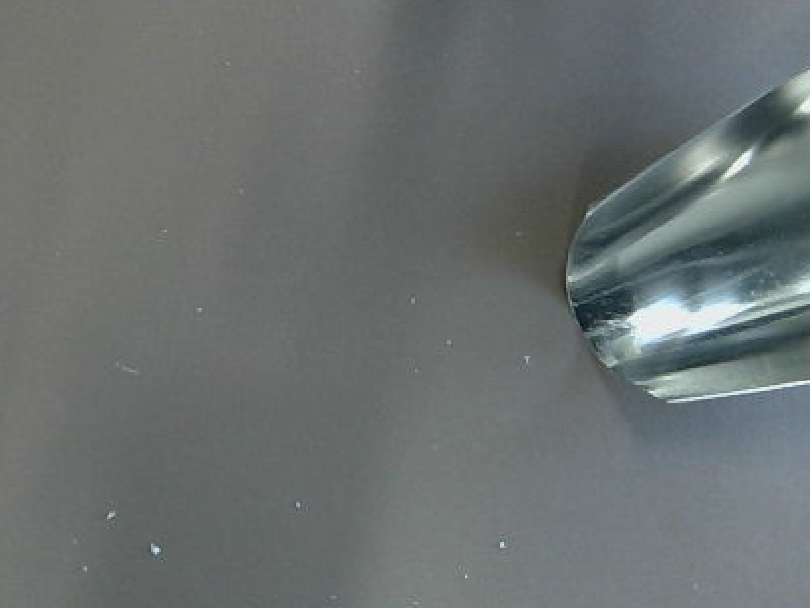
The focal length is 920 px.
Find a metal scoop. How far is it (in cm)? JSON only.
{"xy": [789, 267], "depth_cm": 29.8}
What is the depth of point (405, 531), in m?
0.315
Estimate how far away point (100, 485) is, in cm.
32.1
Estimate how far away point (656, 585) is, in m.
0.309
